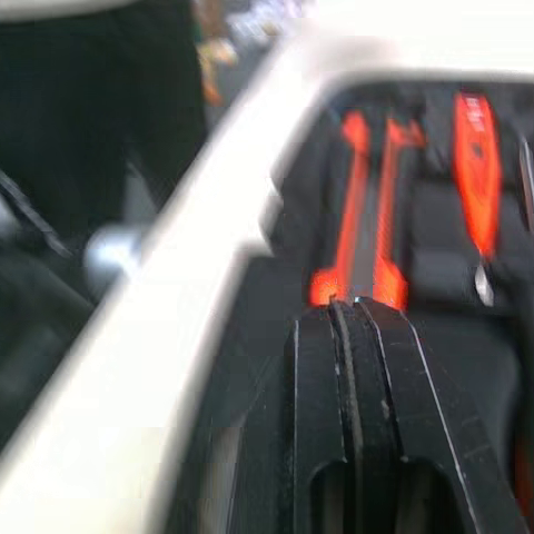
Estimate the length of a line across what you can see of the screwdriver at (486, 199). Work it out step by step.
Physical size ≈ 1.4 cm
Edge pixels: (462, 199), (500, 199)
Size in pixels = 500 - 462 = 38 px
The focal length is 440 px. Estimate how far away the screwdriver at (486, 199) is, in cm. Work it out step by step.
Distance from the camera = focal length * physical size / size in pixels = 440 * 1.4 / 38 = 16.2 cm
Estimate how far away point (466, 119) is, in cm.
20.0
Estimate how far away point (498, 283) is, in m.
0.138
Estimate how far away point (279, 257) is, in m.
0.161
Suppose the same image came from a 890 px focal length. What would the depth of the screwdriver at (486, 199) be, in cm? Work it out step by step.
Distance from the camera = focal length * physical size / size in pixels = 890 * 1.4 / 38 = 32.8 cm
